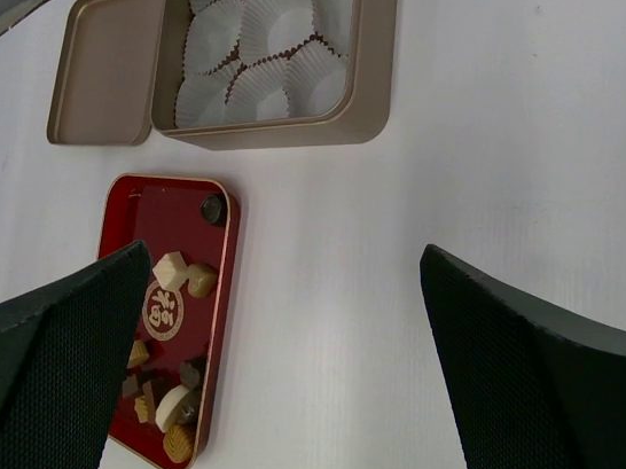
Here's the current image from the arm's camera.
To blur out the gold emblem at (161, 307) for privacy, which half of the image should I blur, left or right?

left

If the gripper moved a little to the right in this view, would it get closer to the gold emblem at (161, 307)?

no

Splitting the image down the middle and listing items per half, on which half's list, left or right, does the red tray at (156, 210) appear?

left

